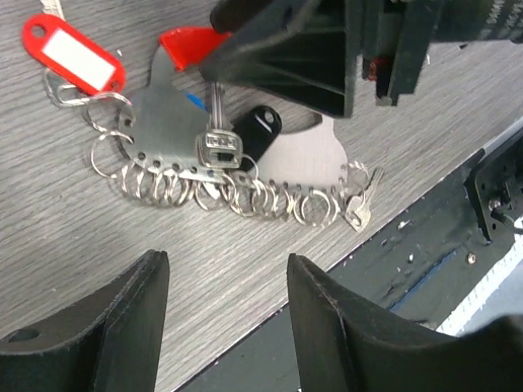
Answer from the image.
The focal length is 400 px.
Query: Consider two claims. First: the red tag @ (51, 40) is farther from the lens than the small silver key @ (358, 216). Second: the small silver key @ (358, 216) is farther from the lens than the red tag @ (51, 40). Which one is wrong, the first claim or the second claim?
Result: the first claim
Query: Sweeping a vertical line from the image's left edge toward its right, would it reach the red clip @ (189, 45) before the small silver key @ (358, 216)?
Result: yes
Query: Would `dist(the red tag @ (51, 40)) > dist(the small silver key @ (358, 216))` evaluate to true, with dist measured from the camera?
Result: no
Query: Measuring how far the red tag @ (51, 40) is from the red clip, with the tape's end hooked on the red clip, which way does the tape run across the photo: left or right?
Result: left
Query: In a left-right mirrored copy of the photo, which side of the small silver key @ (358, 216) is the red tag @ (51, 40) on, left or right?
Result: right
